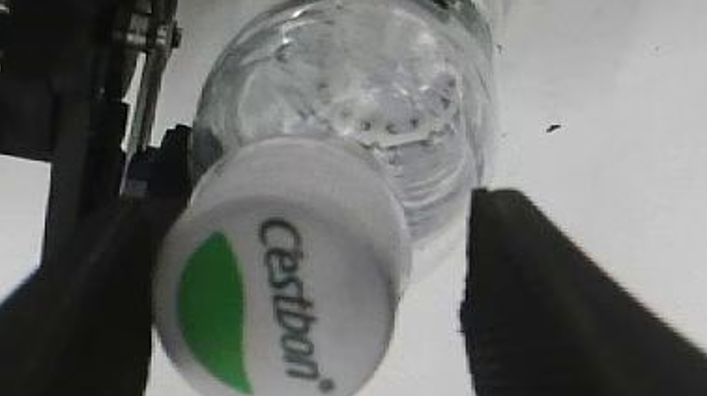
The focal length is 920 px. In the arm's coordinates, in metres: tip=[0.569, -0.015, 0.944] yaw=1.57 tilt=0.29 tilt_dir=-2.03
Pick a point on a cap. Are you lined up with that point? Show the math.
Cap: pixel (274, 299)
Going straight down, the gripper lands at: (310, 260)
Error right in the image ≈ 0.000 m
Error up in the image ≈ 0.004 m
Image right, in the arm's axes = (cos(yaw), sin(yaw)) = (cos(1.57), sin(1.57)) = (0.001, 1.000)
Image up, in the arm's axes = (-sin(yaw), cos(yaw)) = (-1.000, 0.001)
Move = error right · image right + error up · image up = 0.000 · (0.001, 1.000) + 0.004 · (-1.000, 0.001) = (-0.004, 0.000) m
Target = tip + move = (0.569, -0.015) + (-0.004, 0.000) = (0.565, -0.015) m
Length of the move = √((-0.004)² + 0.000²) = 0.004 m
Lined up (within 0.02 m)? 0.004 < 0.02, so yes
